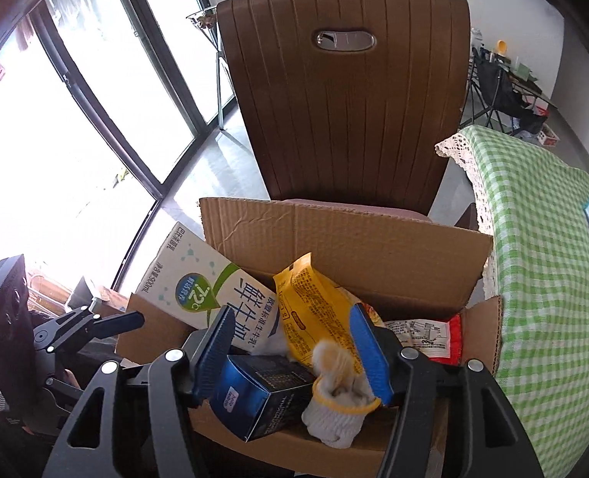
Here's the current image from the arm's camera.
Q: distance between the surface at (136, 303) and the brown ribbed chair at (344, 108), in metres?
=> 0.421
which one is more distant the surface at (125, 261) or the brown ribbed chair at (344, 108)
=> surface at (125, 261)
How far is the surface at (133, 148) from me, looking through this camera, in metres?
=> 1.117
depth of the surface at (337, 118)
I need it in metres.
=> 0.367
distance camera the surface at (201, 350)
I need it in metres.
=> 0.075
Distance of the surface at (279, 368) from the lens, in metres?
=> 0.203
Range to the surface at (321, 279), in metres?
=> 0.186
